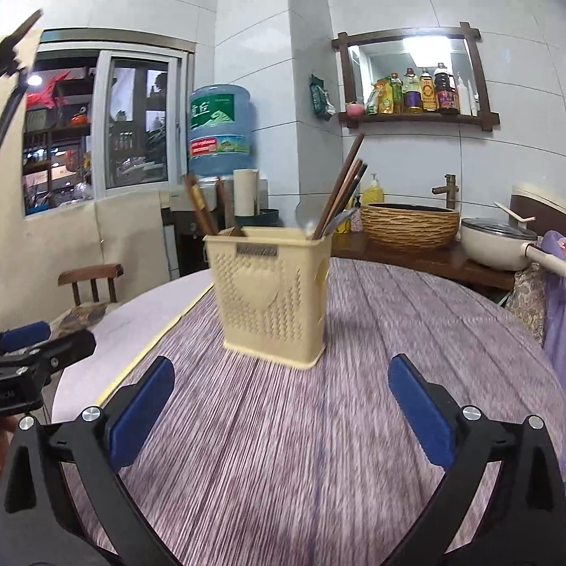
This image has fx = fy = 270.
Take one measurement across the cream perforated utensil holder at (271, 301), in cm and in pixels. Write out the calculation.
Actual size ≈ 16.9 cm
Edges: (260, 358), (269, 227)
Size in the image = sqrt((269 - 260)^2 + (358 - 227)^2) = 131 px
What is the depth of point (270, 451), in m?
0.200
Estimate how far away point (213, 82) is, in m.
1.081
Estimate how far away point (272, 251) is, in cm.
27.4
